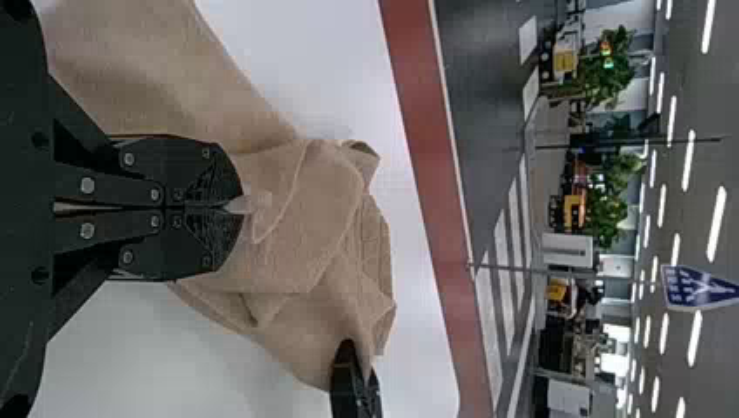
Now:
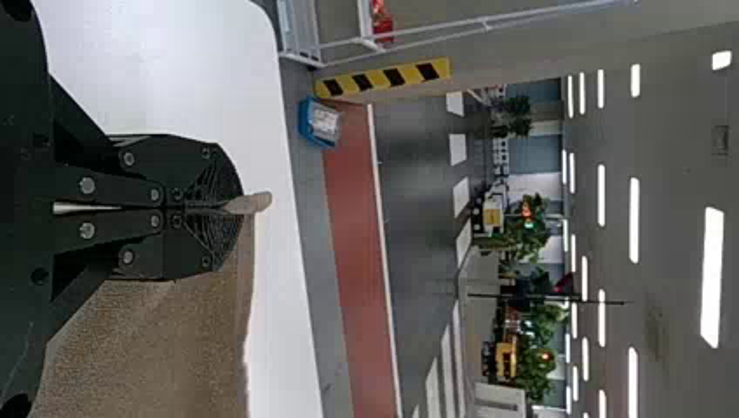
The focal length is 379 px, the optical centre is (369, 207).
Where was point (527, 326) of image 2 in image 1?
[598, 179]
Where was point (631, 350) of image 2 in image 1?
[721, 190]
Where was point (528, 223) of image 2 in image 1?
[608, 63]
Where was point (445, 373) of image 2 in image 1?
[512, 225]
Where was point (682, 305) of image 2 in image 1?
out of view
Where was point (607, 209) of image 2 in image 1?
[714, 32]
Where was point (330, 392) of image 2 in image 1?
hidden
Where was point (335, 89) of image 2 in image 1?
out of view
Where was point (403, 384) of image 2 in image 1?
[472, 231]
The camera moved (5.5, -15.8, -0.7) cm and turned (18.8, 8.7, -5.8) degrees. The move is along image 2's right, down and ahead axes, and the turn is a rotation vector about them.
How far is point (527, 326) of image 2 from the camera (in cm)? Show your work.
Same point in image 1: (598, 179)
Lens distortion: small
Corrected for the turn = (598, 179) rotated by (-18.8, -8.7, 5.8) degrees = (528, 323)
Disparity in y = 323 - 326 = -3 px, too small to triangulate
Depth ≈ 1189.9 cm
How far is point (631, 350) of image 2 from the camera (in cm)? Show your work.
Same point in image 1: (721, 190)
Lens distortion: small
Corrected for the turn = (721, 190) rotated by (-18.8, -8.7, 5.8) degrees = (635, 343)
Disparity in y = 343 - 350 = -7 px, too small to triangulate
Depth ≈ 584.8 cm
